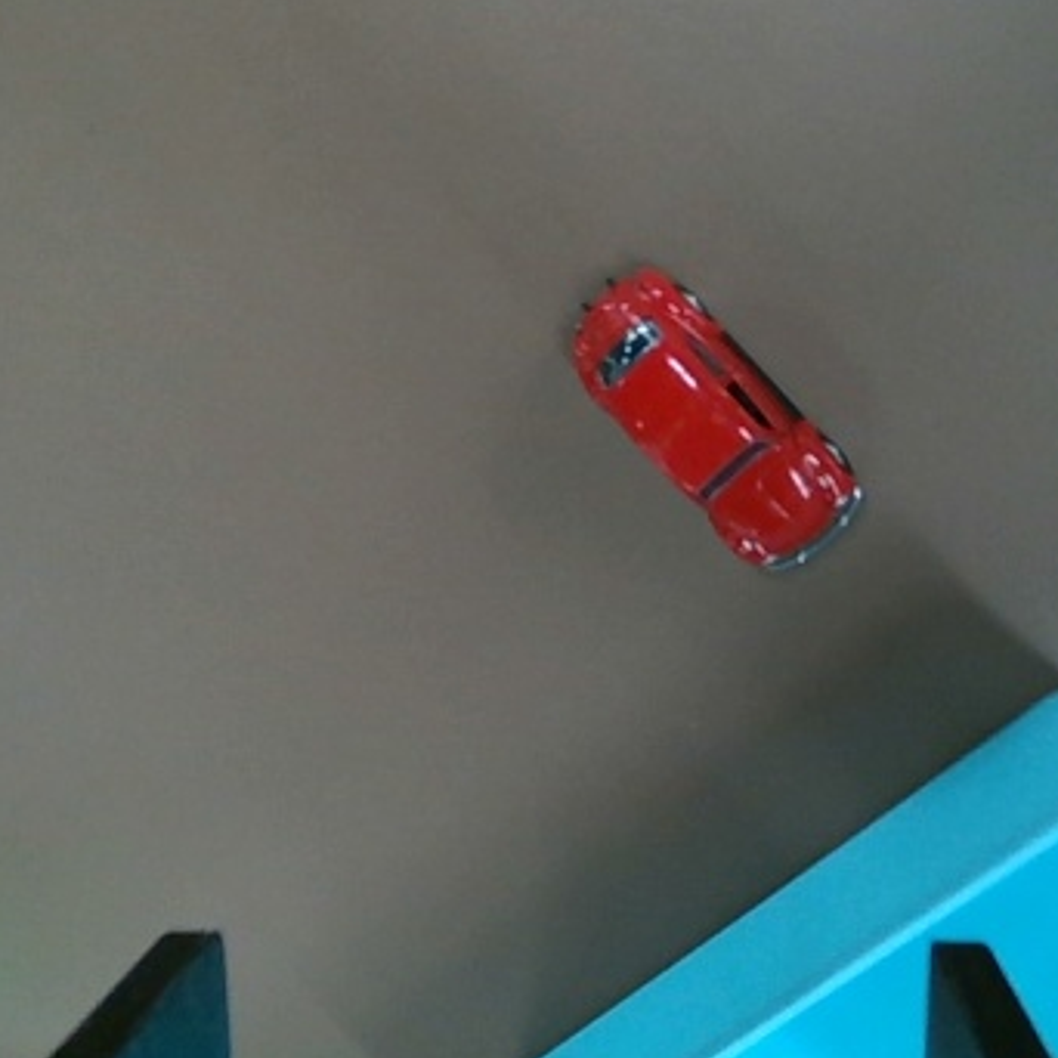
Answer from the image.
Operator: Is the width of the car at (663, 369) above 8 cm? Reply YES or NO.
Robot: NO
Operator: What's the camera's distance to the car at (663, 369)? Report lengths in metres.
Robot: Roughly 0.38 m from the viewpoint.
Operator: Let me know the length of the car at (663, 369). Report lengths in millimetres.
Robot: Around 109 mm long.
